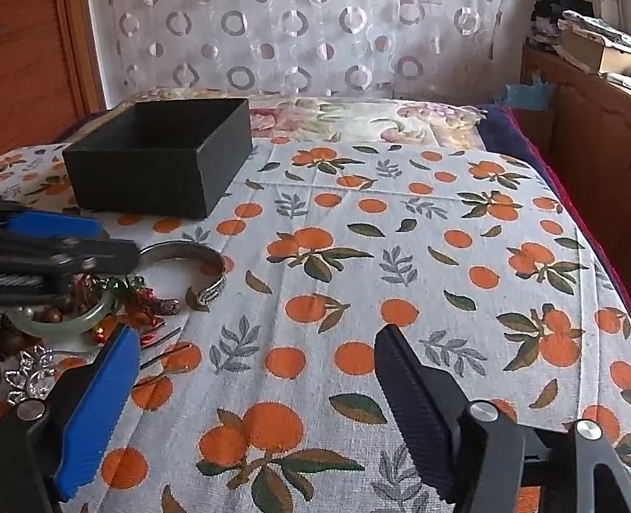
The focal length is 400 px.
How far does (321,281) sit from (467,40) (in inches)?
82.71

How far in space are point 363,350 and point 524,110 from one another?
1.793 meters

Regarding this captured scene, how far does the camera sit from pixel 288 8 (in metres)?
1.782

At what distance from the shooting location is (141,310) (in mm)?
211

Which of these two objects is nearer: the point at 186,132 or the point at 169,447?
the point at 169,447

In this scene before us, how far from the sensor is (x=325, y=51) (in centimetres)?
192.5

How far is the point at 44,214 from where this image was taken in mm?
185

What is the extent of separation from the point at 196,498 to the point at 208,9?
225.1 centimetres

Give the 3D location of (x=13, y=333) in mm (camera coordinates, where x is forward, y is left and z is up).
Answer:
(173, 168, -48)

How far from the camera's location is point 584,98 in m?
1.295

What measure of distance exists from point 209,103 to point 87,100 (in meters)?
1.262

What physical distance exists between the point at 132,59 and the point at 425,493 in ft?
8.162

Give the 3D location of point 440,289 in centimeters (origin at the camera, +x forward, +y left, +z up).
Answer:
(23.1, -7.6, -2.0)

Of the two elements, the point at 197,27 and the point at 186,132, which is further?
the point at 197,27

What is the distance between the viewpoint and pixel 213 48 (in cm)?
193.4

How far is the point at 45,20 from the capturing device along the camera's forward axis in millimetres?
920

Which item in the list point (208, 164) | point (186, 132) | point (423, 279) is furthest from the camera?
point (186, 132)

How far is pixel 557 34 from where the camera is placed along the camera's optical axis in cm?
147.7

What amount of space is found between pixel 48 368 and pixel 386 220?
24.2 cm

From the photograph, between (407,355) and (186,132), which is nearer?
(407,355)

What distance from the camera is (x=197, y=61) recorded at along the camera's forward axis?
1.982 meters

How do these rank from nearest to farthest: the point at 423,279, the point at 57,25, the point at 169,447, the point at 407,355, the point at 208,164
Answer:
the point at 407,355 < the point at 169,447 < the point at 423,279 < the point at 208,164 < the point at 57,25

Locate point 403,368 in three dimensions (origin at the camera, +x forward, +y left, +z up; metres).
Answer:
(0.097, -0.023, -0.028)
